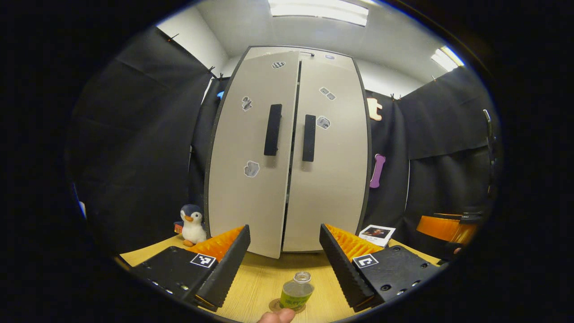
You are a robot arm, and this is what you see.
* **camera range gap the surface at (406,179) over the surface at (334,161) (inches):** 22.7
* **the surface at (305,229) z-depth (inches):** 16.1
* **measured depth of the plush penguin located at (193,224) (inches):** 17.4
* **Euclidean the plush penguin located at (193,224)–the surface at (305,229) (inches):** 17.4
* **distance camera to the surface at (171,209) (inches):** 25.7
* **camera proximity the surface at (238,214) vs the surface at (188,130):** surface at (238,214)
